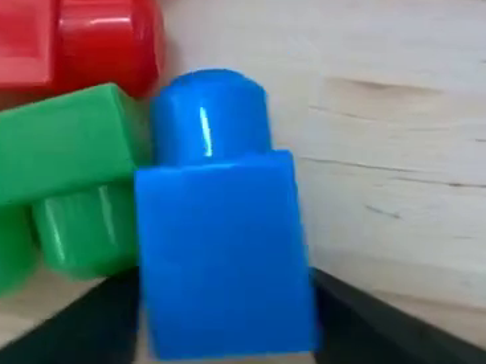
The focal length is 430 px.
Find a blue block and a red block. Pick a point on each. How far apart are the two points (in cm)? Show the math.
Blue block: at (220, 221), depth ≈ 7.9 cm
Red block: at (16, 29), depth ≈ 9.1 cm
Gap in the image plane ≈ 5.8 cm
Depth gap = 9.1 - 7.9 = 1.2 cm
Straight-line distance = √(gap in the image plane² + depth gap²) = √(5.8² + 1.2²) = 5.9 cm
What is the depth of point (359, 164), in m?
0.110
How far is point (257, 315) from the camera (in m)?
0.079
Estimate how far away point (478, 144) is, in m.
0.106
